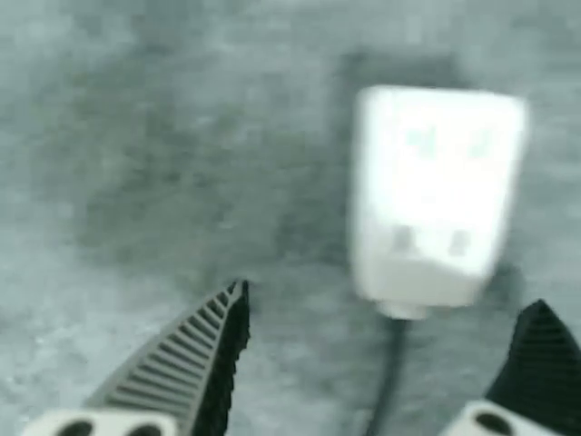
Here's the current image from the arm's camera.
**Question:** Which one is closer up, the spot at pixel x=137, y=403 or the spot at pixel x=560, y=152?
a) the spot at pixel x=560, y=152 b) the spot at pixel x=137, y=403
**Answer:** b) the spot at pixel x=137, y=403

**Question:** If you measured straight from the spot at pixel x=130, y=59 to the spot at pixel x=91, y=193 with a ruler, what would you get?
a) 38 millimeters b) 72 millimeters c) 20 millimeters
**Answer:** a) 38 millimeters

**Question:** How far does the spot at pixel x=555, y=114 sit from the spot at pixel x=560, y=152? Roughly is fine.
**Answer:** 10 millimeters

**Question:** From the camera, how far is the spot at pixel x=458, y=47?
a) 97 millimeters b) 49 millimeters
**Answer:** a) 97 millimeters

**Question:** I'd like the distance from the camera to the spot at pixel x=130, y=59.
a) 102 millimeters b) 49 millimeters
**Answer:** a) 102 millimeters

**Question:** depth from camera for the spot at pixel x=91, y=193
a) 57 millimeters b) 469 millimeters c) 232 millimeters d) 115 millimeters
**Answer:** d) 115 millimeters

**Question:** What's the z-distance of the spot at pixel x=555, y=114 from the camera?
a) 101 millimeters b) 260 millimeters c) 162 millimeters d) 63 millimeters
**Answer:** a) 101 millimeters

